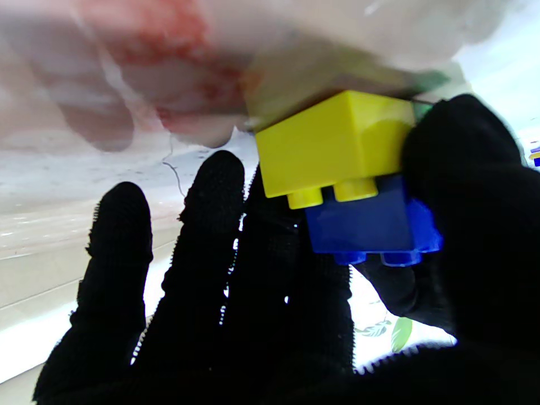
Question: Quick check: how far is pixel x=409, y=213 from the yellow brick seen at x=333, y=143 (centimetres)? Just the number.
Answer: 2.5

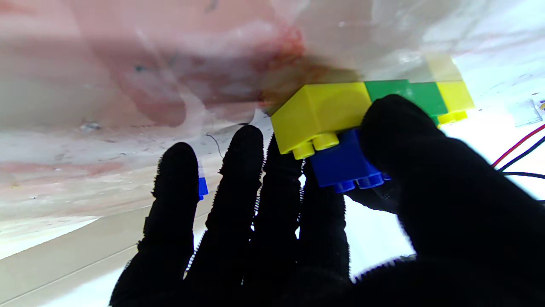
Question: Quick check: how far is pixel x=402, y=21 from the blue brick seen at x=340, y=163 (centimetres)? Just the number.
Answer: 5.5

